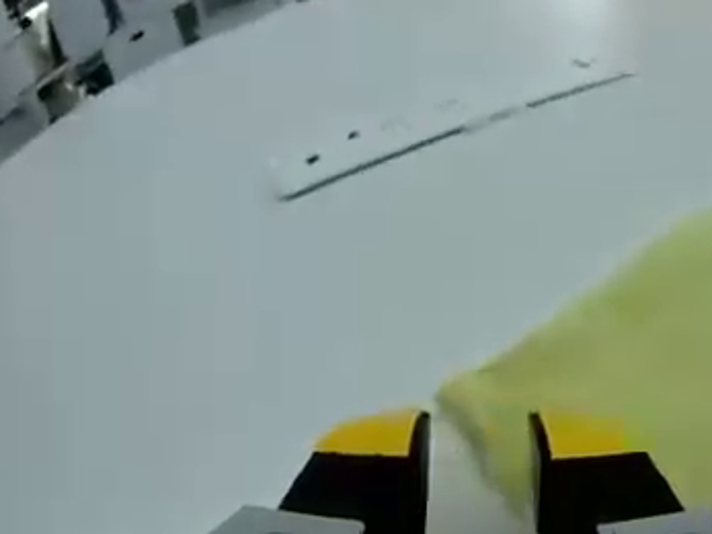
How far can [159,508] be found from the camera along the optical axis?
158 millimetres

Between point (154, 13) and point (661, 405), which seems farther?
point (154, 13)

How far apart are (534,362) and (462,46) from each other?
338 millimetres

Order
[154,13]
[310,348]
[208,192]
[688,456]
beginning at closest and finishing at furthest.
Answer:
[688,456] < [310,348] < [208,192] < [154,13]

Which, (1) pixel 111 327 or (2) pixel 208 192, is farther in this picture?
(2) pixel 208 192

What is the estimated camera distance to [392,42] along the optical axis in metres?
0.424

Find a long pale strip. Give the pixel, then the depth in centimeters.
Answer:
(440,116), 29.2 centimeters

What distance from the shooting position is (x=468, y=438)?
14.5 cm

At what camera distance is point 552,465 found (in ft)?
0.267

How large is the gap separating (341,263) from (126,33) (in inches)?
82.64

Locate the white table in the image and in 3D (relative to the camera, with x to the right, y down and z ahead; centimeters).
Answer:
[173, 302], at (-10.9, 2.2, 24.0)

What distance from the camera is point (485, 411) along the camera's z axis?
0.482ft

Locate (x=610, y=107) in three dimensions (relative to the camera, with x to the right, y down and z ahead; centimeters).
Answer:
(17.4, -11.2, 25.2)

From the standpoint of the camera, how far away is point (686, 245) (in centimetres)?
15.8

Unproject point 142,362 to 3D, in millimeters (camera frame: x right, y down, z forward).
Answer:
(-120, 53, 216)

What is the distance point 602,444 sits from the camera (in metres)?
0.083

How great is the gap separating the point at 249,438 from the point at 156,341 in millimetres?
87

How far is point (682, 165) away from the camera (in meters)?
0.198

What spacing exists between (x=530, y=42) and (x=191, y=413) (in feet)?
1.336
